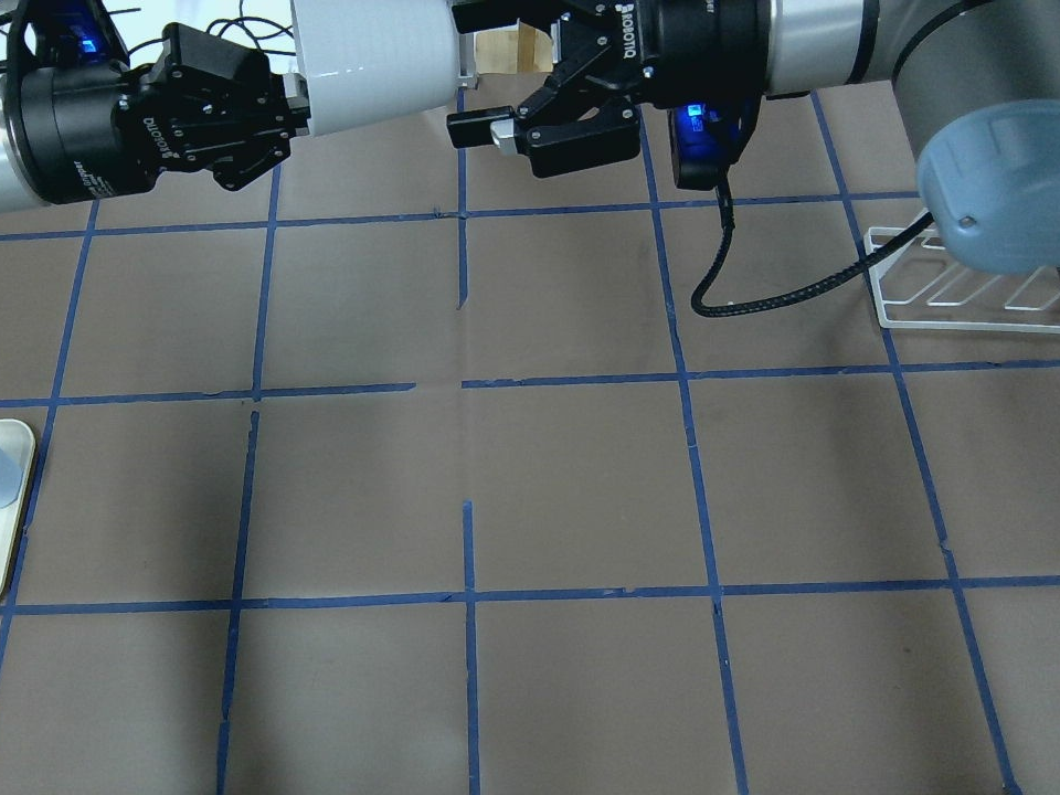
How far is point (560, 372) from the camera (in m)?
0.89
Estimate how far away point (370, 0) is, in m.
0.40
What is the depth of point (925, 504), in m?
0.80
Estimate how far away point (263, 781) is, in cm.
72.5
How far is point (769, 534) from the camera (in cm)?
79.7
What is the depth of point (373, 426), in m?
0.87
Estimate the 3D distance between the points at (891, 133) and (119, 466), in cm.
103.8
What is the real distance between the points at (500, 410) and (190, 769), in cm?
47.5
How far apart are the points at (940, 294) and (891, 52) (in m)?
0.61
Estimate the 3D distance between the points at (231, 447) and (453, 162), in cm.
46.9
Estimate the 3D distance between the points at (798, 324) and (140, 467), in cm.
77.0
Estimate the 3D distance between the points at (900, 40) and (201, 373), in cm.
75.0
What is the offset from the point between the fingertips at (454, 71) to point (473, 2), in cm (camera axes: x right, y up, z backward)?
1.1, 4.4, -0.7
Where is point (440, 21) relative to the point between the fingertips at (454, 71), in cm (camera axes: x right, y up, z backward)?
-0.8, 0.7, 4.5
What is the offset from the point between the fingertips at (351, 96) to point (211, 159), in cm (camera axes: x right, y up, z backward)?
-8.6, -3.6, -0.5
